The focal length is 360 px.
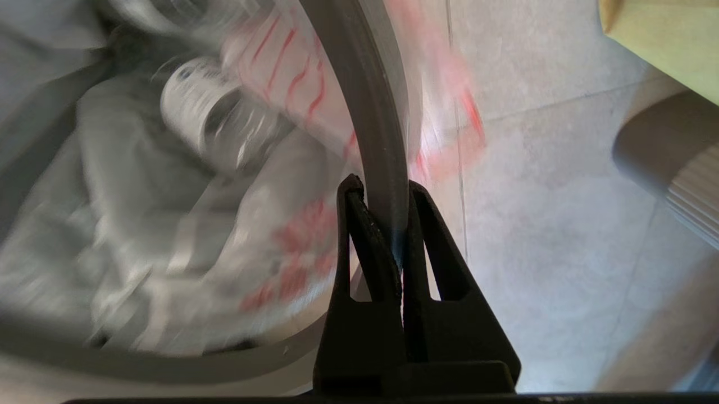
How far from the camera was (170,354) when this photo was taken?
0.587ft

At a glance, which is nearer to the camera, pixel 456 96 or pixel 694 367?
pixel 456 96

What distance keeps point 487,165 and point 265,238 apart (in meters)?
0.367

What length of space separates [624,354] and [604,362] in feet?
0.144

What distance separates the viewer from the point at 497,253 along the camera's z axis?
57.3 centimetres

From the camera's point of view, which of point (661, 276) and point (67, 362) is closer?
point (67, 362)

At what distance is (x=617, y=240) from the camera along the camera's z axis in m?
0.581

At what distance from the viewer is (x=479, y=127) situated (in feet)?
1.439

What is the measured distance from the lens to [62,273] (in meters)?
0.185

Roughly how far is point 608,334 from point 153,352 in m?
0.855

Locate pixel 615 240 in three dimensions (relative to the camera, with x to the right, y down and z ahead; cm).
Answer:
(42.5, 6.3, 58.2)

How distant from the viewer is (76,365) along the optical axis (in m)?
0.165

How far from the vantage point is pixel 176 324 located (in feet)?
0.600

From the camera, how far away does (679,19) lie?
30.0 cm

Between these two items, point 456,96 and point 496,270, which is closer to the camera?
point 456,96

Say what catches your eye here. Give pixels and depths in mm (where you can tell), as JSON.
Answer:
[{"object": "hoop", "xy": [370, 111]}, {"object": "full bag", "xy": [168, 225], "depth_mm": 198}]

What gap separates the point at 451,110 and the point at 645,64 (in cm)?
23.2

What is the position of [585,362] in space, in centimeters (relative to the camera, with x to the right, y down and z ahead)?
(50.1, 35.2, 77.6)
